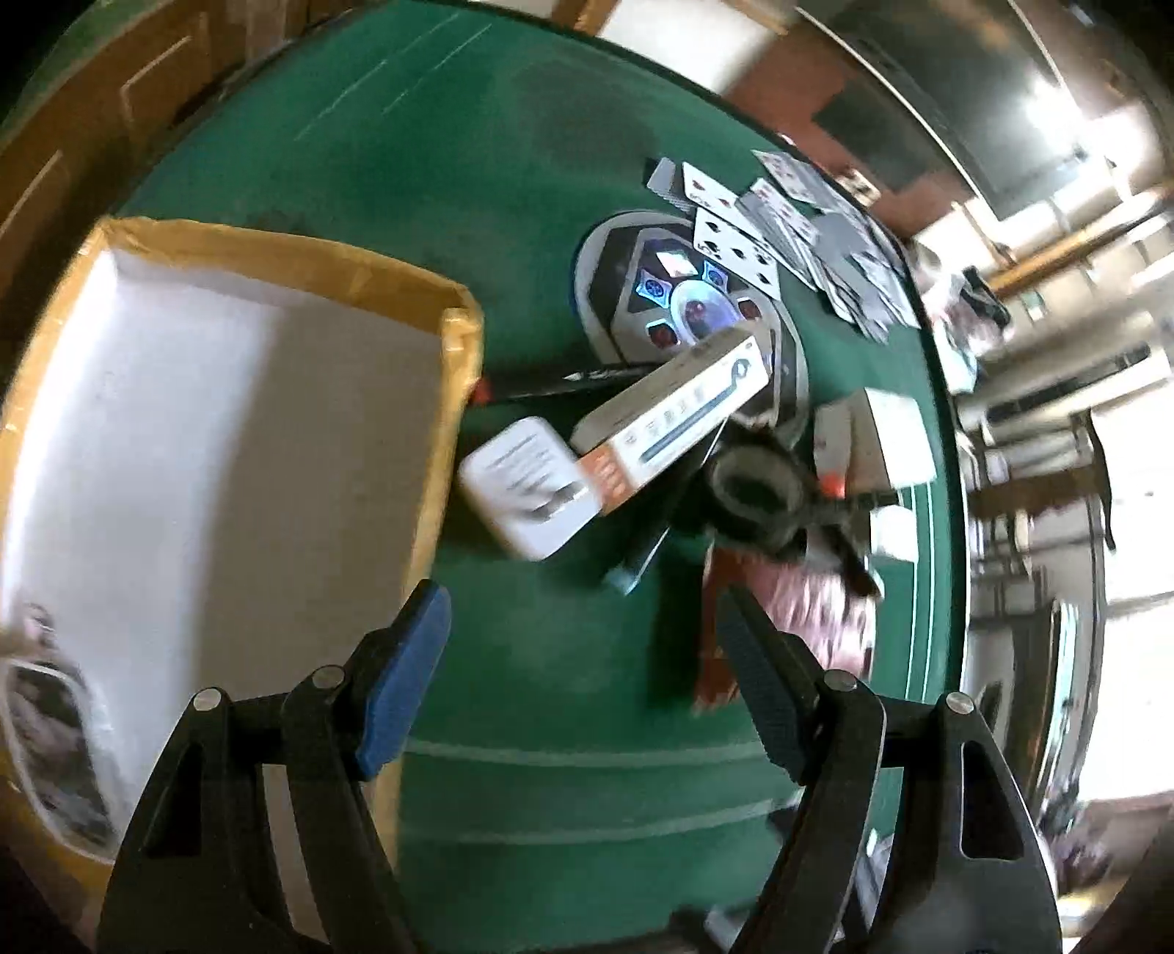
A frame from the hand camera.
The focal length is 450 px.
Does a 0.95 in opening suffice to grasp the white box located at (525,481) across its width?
Nope
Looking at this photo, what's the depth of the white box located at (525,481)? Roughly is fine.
7 in
